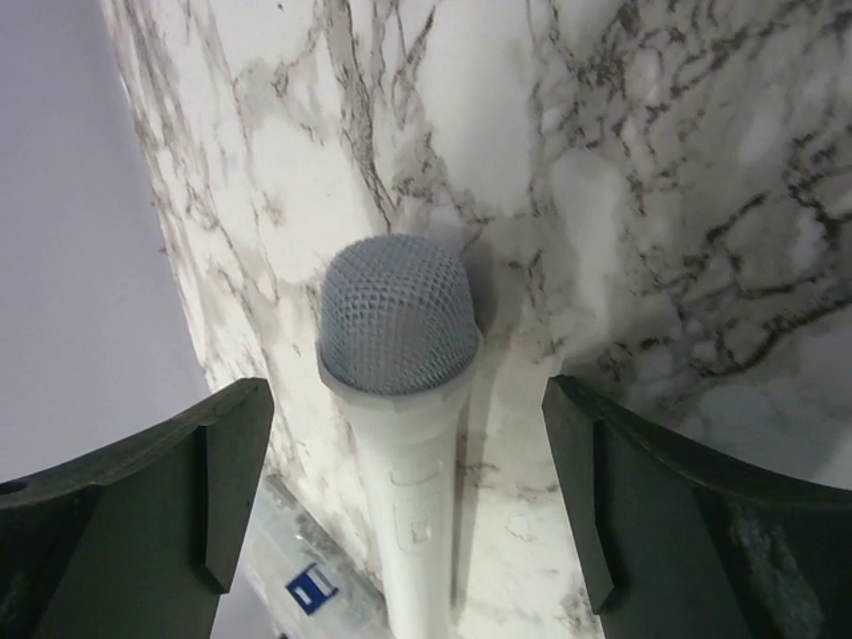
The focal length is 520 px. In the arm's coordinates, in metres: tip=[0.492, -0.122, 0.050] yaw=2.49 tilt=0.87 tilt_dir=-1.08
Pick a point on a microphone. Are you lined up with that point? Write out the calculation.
Microphone: at (397, 346)
Going straight down, the gripper lands at: (408, 391)
Offset right in the picture ≈ 0.003 m
Offset up in the picture ≈ 0.020 m
Picture right, in the arm's axes = (cos(yaw), sin(yaw)) = (cos(2.49), sin(2.49)) = (-0.795, 0.606)
Picture up, in the arm's axes = (-sin(yaw), cos(yaw)) = (-0.606, -0.795)
Move = offset right × picture right + offset up × picture up = 0.003 × (-0.795, 0.606) + 0.020 × (-0.606, -0.795) = (-0.015, -0.014) m
Target = tip + move = (0.492, -0.122) + (-0.015, -0.014) = (0.477, -0.136) m
Distance to move = √((-0.015)² + (-0.014)²) = 0.021 m
Lined up (within 0.02 m)? 0.021 ≥ 0.02, so no
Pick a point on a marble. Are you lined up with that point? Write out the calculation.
Marble: at (631, 167)
Going straight down, the gripper lands at: (408, 391)
Offset right in the picture ≈ 0.038 m
Offset up in the picture ≈ 0.064 m
Picture right, in the arm's axes = (cos(yaw), sin(yaw)) = (cos(2.49), sin(2.49)) = (-0.795, 0.606)
Picture up, in the arm's axes = (-sin(yaw), cos(yaw)) = (-0.606, -0.795)
Move = offset right × picture right + offset up × picture up = 0.038 × (-0.795, 0.606) + 0.064 × (-0.606, -0.795) = (-0.069, -0.028) m
Target = tip + move = (0.492, -0.122) + (-0.069, -0.028) = (0.423, -0.150) m
Distance to move = √((-0.069)² + (-0.028)²) = 0.074 m
Lined up (within 0.02 m)? 0.074 ≥ 0.02, so no
